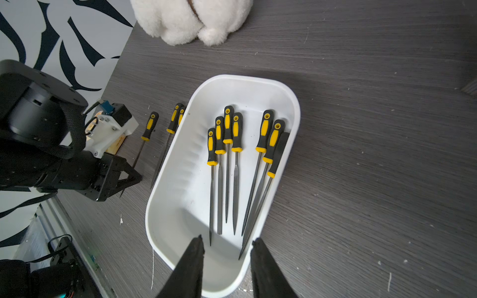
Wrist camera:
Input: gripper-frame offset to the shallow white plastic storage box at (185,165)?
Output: 74 mm to the left, 56 mm down, 173 mm forward
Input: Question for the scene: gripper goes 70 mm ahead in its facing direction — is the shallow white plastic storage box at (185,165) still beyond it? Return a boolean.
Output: true
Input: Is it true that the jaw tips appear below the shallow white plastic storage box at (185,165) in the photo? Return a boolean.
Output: true
